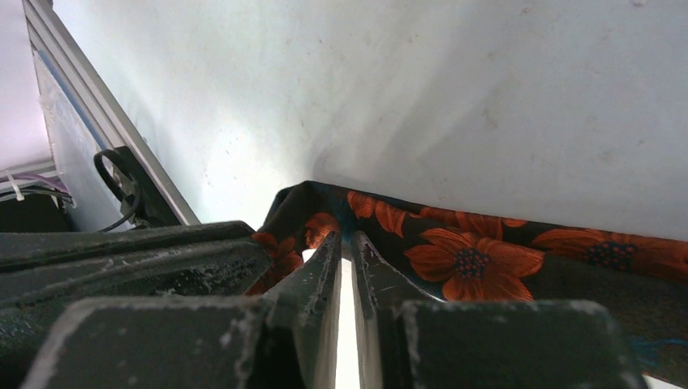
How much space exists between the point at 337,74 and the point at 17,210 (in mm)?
626

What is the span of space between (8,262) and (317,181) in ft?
0.349

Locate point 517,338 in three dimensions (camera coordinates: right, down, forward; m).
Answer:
(0.016, 0.013, 0.032)

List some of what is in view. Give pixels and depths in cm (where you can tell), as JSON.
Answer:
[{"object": "metal rail", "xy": [106, 122], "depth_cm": 32.1}, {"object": "tie", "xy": [475, 259]}]

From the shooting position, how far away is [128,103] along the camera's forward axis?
27.4 centimetres

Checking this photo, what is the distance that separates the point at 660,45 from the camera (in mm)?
76

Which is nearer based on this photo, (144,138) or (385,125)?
(385,125)

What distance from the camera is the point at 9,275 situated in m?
0.085

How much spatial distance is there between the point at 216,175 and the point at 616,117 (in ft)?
0.665

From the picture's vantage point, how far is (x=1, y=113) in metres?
0.436

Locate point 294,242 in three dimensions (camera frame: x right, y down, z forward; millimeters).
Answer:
(-21, 19, 140)

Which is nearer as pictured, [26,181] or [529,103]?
[529,103]

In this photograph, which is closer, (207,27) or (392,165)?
(392,165)

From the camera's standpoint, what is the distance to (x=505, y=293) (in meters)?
0.102

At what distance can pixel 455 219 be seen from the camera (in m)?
0.118

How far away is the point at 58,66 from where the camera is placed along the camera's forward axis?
35.7cm

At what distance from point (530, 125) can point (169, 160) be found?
245 mm

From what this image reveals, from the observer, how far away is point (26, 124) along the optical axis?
466mm
